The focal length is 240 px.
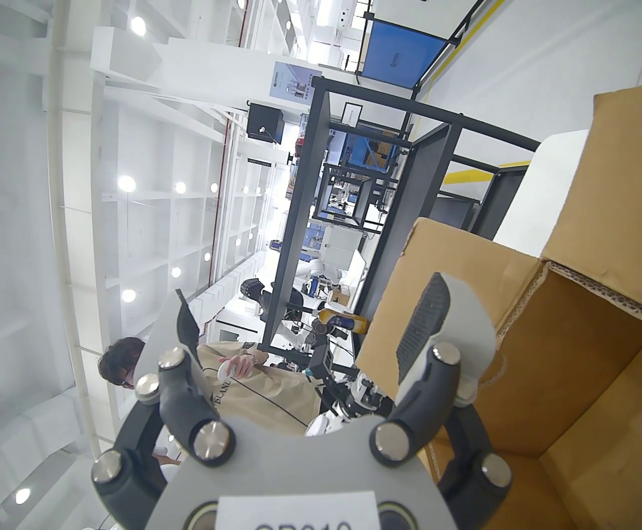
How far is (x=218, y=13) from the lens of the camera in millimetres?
3736

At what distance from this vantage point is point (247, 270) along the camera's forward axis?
19.849ft

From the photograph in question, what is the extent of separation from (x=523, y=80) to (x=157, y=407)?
231.2 centimetres

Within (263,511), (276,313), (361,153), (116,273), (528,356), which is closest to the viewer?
(263,511)

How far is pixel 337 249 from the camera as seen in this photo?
364.3 cm

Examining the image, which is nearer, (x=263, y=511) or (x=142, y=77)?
(x=263, y=511)

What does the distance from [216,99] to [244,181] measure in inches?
83.14

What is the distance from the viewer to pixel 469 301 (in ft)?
0.258

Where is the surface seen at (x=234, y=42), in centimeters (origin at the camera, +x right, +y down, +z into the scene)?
(-143.5, -399.7, 407.1)

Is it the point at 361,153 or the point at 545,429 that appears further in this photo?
the point at 361,153

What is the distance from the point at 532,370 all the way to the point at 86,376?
551.6cm

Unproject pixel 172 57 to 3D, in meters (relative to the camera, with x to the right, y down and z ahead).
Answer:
(-2.134, -3.111, 3.360)

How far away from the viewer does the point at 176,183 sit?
15.100 feet

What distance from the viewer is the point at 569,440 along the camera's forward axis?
23.4 cm

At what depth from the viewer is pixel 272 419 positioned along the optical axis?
2.845ft

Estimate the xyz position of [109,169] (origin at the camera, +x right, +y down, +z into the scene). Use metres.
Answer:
(-3.199, -1.480, 3.597)

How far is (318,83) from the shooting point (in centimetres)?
55.3

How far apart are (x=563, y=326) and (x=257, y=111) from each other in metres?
4.416

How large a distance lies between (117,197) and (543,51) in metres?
5.092

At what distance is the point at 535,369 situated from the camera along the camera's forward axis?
0.212 meters

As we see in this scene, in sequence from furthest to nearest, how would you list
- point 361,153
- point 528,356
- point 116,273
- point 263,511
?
point 116,273 > point 361,153 > point 528,356 > point 263,511

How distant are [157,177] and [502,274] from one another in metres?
5.363

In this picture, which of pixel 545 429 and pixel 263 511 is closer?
pixel 263 511
